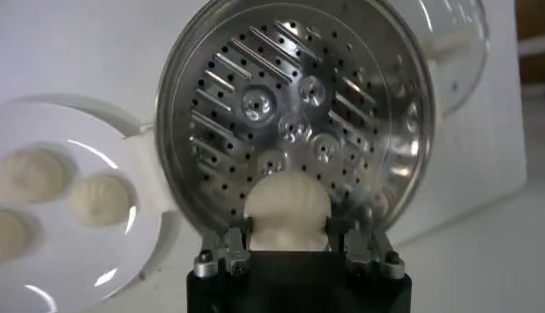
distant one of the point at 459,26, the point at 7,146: point at 459,26
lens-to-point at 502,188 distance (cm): 63.6
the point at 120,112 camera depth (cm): 43.2
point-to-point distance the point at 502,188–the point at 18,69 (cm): 93.9
